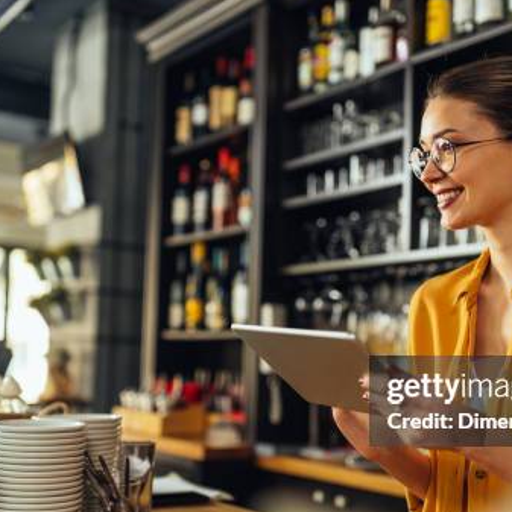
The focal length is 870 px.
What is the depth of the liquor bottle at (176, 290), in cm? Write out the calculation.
Opposite edges: (178, 253), (175, 329)
Physical size ≈ 35.1 cm
Size in pixels = sqrt((178 - 175)^2 + (329 - 253)^2) = 76 px
Distance from the camera = focal length * physical size / size in pixels = 870 * 35.1 / 76 = 401.8 cm
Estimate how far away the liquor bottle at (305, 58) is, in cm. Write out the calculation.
Opposite edges: (310, 14), (303, 92)
Physical size ≈ 29.7 cm
Size in pixels = sqrt((310 - 303)^2 + (92 - 14)^2) = 78 px
Distance from the camera = focal length * physical size / size in pixels = 870 * 29.7 / 78 = 331.3 cm
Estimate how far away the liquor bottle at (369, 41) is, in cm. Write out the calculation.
Opposite edges: (369, 7), (366, 76)
Physical size ≈ 23.9 cm
Size in pixels = sqrt((369 - 366)^2 + (76 - 7)^2) = 69 px
Distance from the camera = focal length * physical size / size in pixels = 870 * 23.9 / 69 = 301.3 cm
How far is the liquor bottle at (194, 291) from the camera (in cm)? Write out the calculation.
Opposite edges: (197, 242), (193, 330)
Physical size ≈ 39.1 cm
Size in pixels = sqrt((197 - 193)^2 + (330 - 242)^2) = 88 px
Distance from the camera = focal length * physical size / size in pixels = 870 * 39.1 / 88 = 386.6 cm
